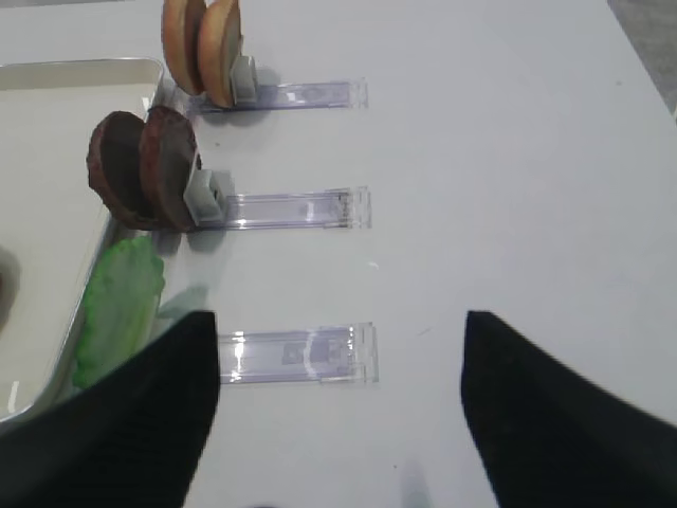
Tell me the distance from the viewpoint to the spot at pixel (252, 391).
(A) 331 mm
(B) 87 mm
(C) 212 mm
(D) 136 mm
(A) 331 mm
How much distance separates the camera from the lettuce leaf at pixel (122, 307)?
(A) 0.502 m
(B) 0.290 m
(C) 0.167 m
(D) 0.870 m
(B) 0.290 m
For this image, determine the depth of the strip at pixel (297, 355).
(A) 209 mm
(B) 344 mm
(B) 344 mm
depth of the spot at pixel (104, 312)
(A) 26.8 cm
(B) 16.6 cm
(A) 26.8 cm
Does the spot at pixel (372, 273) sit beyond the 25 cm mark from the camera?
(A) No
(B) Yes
(B) Yes
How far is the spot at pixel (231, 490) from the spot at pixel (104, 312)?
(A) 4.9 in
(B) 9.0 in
(A) 4.9 in
